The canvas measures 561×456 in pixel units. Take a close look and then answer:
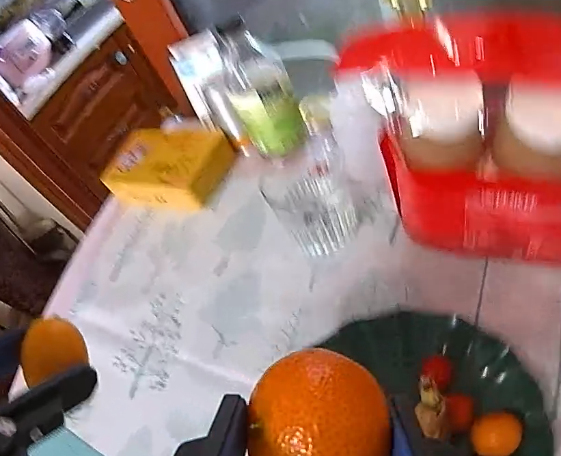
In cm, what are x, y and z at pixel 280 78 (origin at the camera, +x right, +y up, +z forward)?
(-0.2, 17.1, 45.6)

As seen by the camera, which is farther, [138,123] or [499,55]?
[138,123]

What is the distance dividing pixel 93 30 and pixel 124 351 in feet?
4.390

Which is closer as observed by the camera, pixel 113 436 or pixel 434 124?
pixel 434 124

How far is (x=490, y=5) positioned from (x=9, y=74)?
132.7cm

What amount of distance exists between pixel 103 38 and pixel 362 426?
1.590 meters

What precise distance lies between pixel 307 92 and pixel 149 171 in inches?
9.27

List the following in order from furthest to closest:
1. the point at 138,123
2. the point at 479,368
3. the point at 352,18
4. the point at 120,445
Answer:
1. the point at 138,123
2. the point at 352,18
3. the point at 120,445
4. the point at 479,368

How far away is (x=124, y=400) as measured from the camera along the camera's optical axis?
416 mm

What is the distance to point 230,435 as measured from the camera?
9.5 centimetres

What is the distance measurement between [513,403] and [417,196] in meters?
0.185

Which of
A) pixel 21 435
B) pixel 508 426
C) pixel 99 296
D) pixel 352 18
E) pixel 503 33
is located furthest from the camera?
pixel 99 296

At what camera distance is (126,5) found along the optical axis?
51.7 centimetres

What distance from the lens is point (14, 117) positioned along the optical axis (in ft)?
3.361

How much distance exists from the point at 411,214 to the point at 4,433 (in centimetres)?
34.2

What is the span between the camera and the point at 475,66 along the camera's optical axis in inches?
8.82

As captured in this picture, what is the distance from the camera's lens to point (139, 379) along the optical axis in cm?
42.5

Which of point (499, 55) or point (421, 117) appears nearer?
point (499, 55)

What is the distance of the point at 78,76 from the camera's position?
4.175 feet

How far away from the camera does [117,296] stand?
0.508m

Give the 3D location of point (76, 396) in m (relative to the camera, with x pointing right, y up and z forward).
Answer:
(-0.082, -0.062, 0.140)

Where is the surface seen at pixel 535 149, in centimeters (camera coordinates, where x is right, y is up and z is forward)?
(16.2, 5.7, 23.2)

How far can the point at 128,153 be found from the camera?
0.606 meters
